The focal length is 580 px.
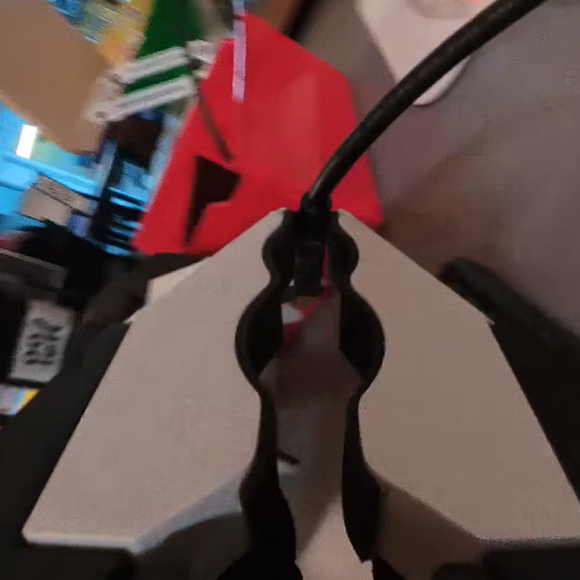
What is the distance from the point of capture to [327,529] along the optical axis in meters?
0.315

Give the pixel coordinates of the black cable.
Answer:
(505, 15)

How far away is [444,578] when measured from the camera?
2.38 inches

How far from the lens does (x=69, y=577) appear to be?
63mm

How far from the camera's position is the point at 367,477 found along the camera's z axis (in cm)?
7.2

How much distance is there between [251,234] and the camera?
0.121 meters

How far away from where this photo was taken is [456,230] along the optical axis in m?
0.284

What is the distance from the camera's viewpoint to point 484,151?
0.913 ft
